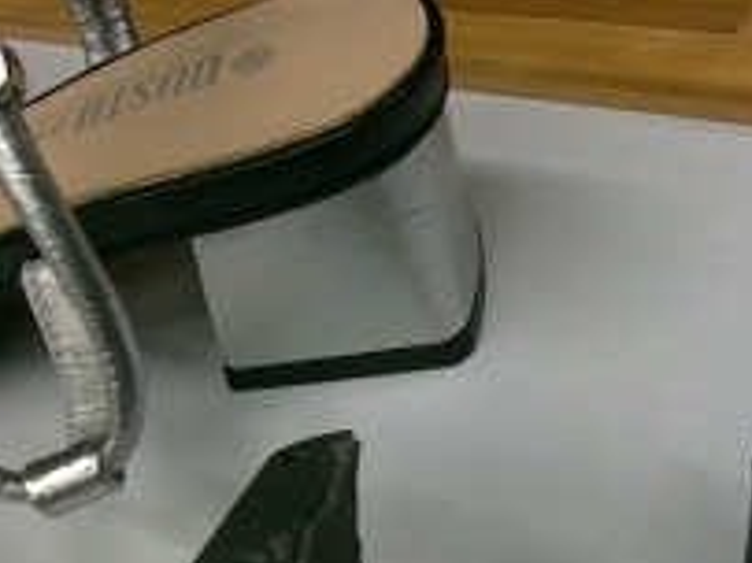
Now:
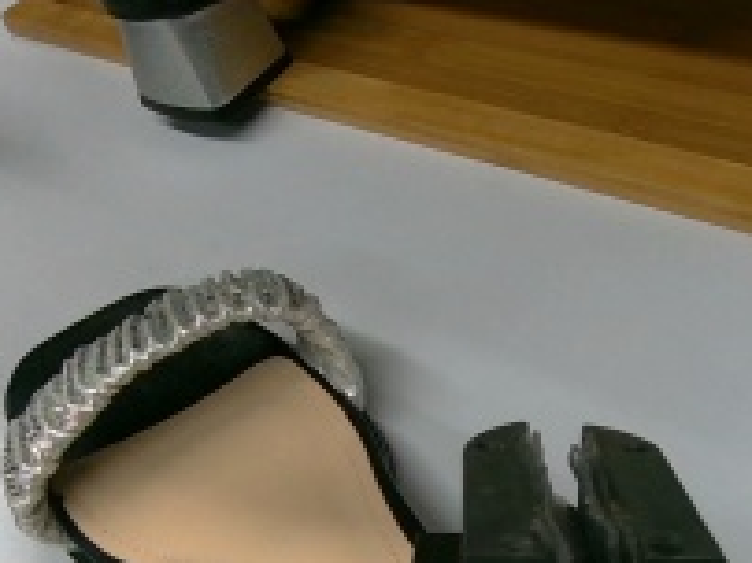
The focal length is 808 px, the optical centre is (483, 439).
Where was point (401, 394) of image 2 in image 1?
hidden
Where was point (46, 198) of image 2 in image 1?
out of view
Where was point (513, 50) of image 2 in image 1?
out of view
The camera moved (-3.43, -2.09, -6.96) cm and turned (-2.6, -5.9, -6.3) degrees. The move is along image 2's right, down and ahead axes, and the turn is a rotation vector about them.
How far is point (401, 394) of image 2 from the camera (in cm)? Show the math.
In image 1: hidden, so can't triangulate
Depth ~ 24.5 cm
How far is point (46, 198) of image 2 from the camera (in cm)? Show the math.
In image 1: out of view, so can't triangulate
Depth ~ 33.6 cm
